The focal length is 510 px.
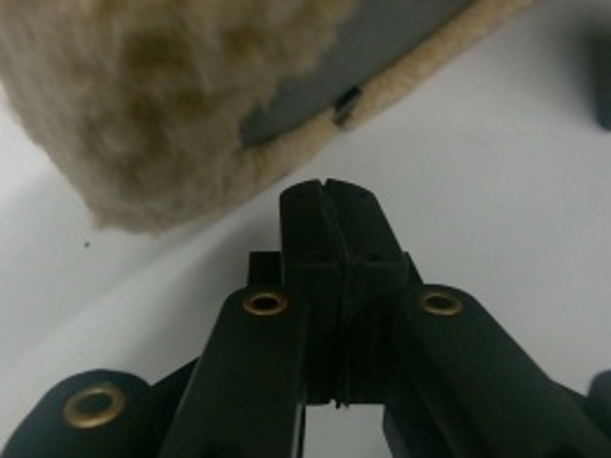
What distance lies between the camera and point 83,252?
0.122 m

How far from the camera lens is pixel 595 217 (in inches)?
5.38

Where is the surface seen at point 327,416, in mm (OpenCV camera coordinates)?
(5, 41, 110)

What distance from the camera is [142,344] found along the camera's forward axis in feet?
0.376

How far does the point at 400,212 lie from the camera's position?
0.435 ft

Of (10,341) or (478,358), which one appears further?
(10,341)

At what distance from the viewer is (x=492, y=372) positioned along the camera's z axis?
6.3cm

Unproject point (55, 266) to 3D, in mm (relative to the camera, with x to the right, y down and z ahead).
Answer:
(-60, 9, 120)

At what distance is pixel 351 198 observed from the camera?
0.102m

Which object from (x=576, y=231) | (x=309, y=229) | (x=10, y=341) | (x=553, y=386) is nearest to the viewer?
(x=553, y=386)

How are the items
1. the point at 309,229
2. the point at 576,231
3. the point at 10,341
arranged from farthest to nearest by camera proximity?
the point at 576,231 > the point at 10,341 > the point at 309,229

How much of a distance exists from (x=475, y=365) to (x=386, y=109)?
3.75 inches

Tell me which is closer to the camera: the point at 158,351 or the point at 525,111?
the point at 158,351

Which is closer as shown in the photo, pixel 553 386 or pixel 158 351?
pixel 553 386

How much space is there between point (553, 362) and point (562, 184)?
0.049 meters

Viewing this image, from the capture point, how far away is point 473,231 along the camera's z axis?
0.132 m

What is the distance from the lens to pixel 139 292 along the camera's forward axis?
0.119 meters

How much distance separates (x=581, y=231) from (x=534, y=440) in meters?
0.097

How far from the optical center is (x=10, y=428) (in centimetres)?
10.5

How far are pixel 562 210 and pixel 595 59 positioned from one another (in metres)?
0.054

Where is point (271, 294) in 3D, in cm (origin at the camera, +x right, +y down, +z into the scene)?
(-0.5, 1.0, 8.0)

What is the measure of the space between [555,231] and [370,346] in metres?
0.076

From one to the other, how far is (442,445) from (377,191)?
0.078 meters
